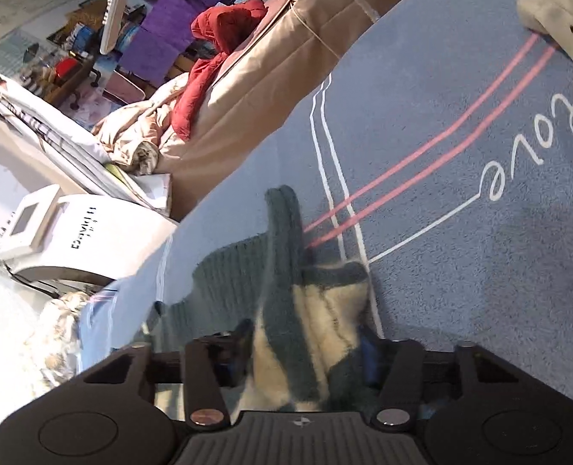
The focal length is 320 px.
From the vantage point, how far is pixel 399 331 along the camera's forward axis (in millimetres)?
136

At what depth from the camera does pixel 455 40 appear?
0.520ft

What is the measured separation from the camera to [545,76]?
101 mm

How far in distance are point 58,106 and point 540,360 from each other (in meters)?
2.14

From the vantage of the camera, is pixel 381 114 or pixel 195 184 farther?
pixel 195 184

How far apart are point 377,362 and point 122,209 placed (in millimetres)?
1212

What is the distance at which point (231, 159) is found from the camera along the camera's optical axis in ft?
3.64

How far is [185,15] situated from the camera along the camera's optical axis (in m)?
1.43

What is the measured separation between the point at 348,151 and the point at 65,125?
1.26m

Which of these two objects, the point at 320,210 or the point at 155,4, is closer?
the point at 320,210

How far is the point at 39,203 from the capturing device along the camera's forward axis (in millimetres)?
941

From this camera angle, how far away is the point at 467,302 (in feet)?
0.38

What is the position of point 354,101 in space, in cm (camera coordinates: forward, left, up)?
(23.5, -5.3, 10.6)

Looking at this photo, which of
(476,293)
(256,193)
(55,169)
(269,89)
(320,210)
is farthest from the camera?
(55,169)

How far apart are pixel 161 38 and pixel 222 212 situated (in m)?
1.78

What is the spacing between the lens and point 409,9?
0.21m

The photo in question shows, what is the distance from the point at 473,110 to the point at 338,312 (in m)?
0.13

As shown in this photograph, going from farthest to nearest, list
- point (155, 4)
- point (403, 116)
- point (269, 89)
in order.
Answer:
point (155, 4)
point (269, 89)
point (403, 116)

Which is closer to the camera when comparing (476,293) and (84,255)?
(476,293)

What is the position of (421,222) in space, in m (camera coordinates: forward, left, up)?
(0.150, -0.069, 0.006)

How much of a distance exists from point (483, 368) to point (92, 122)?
2.19 meters

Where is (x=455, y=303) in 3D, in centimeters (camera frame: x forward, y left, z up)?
(12.1, -7.3, -3.0)

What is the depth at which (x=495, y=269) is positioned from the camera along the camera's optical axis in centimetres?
11.1
